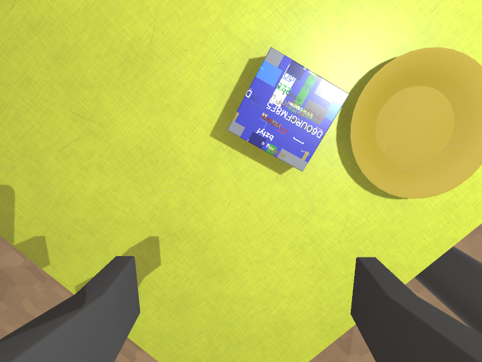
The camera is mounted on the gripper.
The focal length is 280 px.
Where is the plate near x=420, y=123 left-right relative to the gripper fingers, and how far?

About 7.2 inches right, I think.

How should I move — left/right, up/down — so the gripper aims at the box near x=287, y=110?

1.5 inches right and 2.5 inches up, then it's aligned.

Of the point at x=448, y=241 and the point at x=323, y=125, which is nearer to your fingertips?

Should be the point at x=323, y=125.

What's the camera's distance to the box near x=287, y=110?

About 10.2 inches from the camera.

